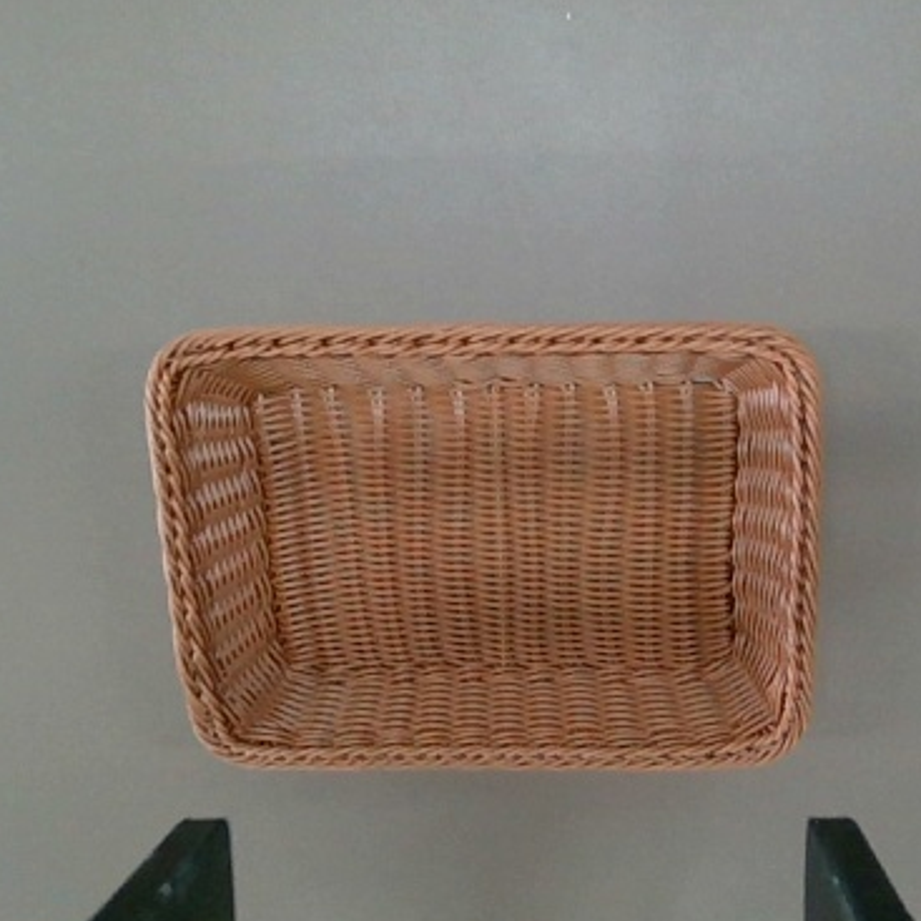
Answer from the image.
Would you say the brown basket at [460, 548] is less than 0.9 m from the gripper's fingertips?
yes
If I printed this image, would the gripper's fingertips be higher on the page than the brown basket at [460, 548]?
no
